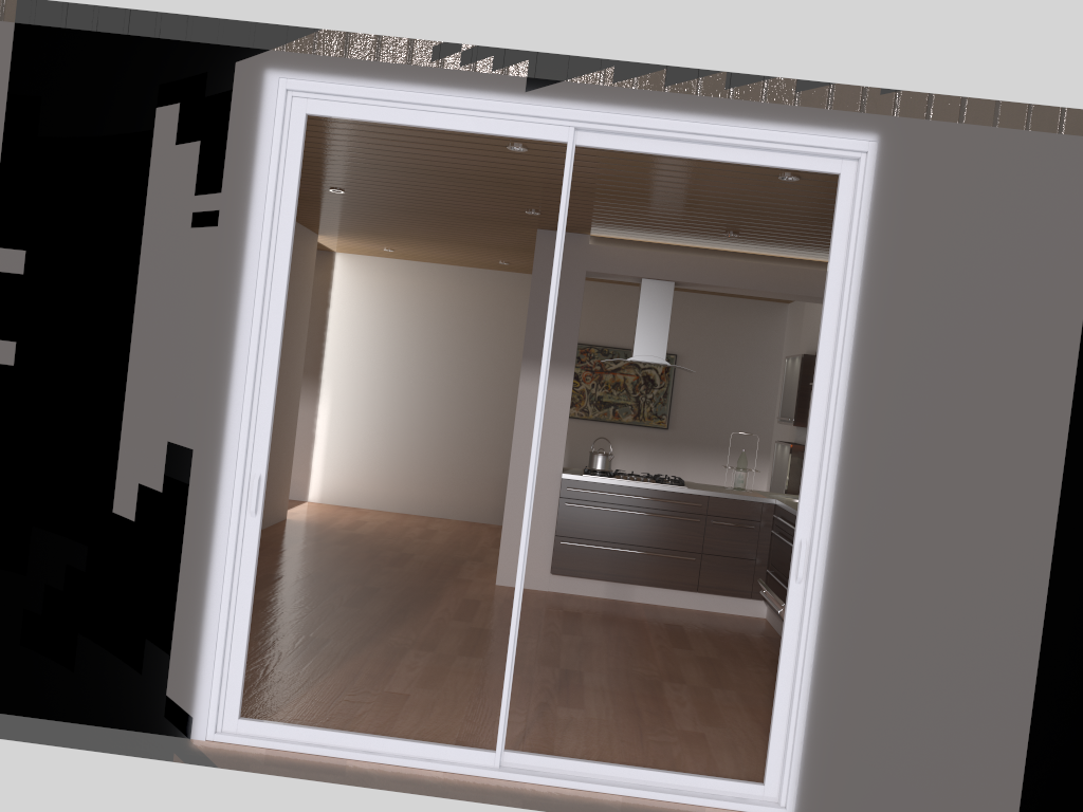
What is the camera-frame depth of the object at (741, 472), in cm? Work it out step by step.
Edge pixels: (744, 450), (737, 489)
Actual size parallel to the image plane: about 31.4 cm
Size in the image = sqrt((744 - 737)^2 + (489 - 450)^2) = 40 px
Focal length: about 940 px
Distance = focal length * actual size / size in the image = 940 * 31.4 / 40 = 737.9 cm
